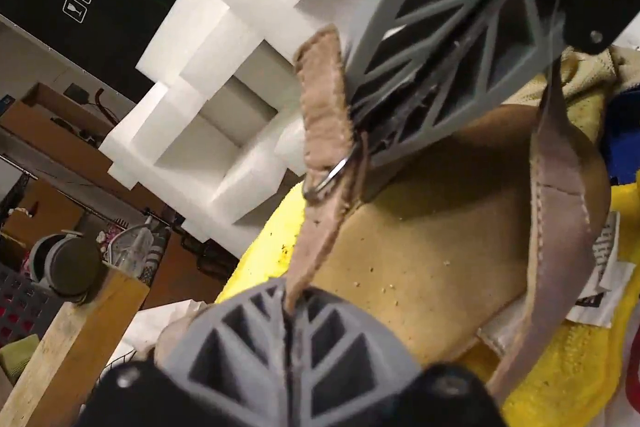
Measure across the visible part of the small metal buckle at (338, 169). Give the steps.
True size ≈ 1.7 cm
Endpoints: (304, 197), (358, 154)
Apparent size = √((358 − 304)² + (197 − 154)²) = 69 px
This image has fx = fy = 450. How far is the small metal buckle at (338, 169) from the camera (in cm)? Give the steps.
Depth = focal length × true size ÷ apparent size = 450 × 1.7 ÷ 69 = 11.1 cm
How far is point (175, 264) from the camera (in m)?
1.871
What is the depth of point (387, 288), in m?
0.140
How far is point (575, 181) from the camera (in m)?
0.109
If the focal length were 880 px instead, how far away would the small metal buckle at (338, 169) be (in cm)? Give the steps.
Depth = focal length × true size ÷ apparent size = 880 × 1.7 ÷ 69 = 21.7 cm
